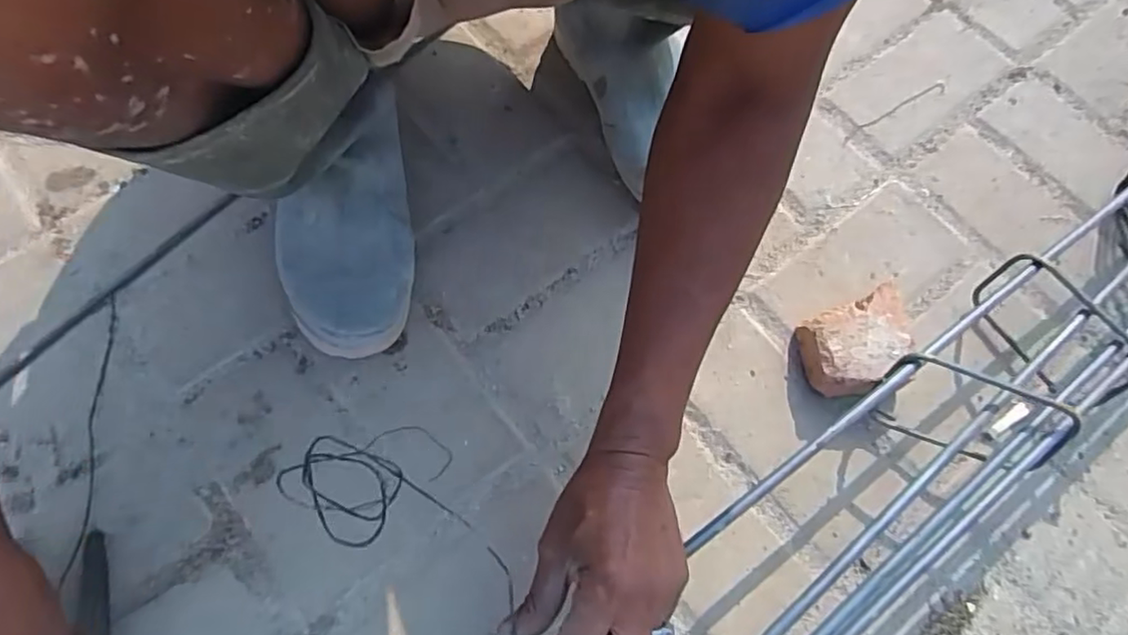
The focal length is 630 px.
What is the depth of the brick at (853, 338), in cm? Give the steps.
Endpoints: (804, 371), (909, 319)
True size ≈ 9.5 cm
Size in pixels = √((909 - 804)² + (371 - 319)²) = 117 px
Depth = focal length · true size / size in pixels = 630 · 9.5 / 117 = 51.2 cm
